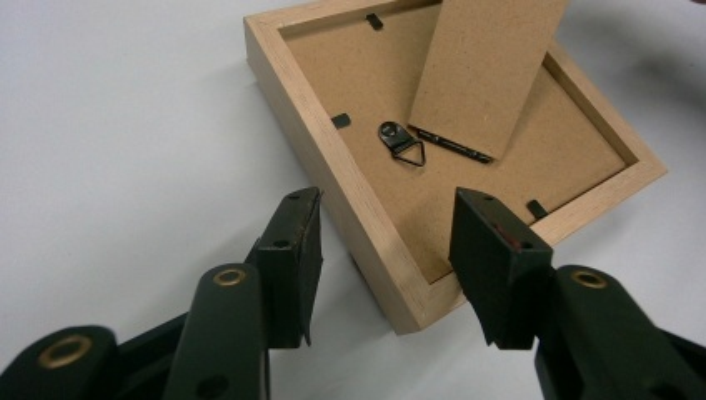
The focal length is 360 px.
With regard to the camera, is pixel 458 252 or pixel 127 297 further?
pixel 127 297

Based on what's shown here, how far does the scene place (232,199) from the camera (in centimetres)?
13.3

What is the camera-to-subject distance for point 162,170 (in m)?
0.132

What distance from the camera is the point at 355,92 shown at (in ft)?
0.446

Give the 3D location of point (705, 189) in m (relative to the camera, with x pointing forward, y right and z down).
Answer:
(0.189, 0.185, -0.006)

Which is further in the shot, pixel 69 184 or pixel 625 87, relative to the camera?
pixel 625 87

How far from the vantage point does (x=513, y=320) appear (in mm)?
70

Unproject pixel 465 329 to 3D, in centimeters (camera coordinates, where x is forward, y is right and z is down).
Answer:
(13.1, 4.1, 4.7)

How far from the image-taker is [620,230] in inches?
6.51

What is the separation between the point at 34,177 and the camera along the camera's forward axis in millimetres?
122

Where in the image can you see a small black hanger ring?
(400, 145)

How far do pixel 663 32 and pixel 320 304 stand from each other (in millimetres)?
290

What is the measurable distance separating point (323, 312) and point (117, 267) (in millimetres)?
69

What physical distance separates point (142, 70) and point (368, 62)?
9.3cm

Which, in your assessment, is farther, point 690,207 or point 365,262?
point 690,207

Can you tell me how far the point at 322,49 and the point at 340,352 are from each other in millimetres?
110

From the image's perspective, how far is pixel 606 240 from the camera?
16.1 centimetres

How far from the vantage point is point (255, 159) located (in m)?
0.142
